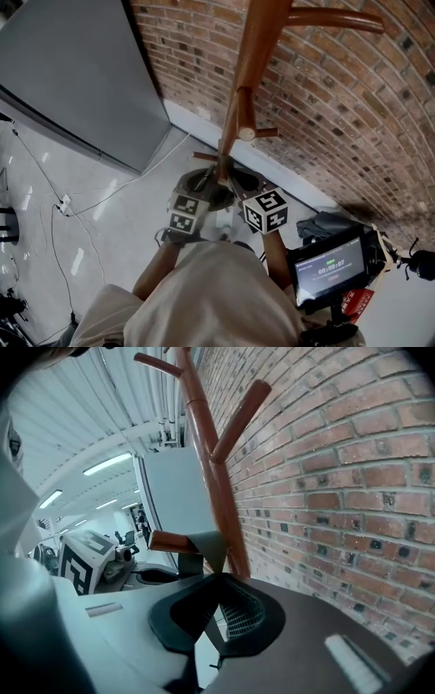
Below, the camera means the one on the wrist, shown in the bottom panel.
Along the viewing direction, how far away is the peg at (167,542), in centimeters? 10.4 cm
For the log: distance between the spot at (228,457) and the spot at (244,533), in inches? 22.6 in
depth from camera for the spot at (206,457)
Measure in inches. 4.9 in
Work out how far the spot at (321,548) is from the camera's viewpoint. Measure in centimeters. 28.5 cm
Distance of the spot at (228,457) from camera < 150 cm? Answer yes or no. Yes
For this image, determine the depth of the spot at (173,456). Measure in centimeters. 61.9 cm
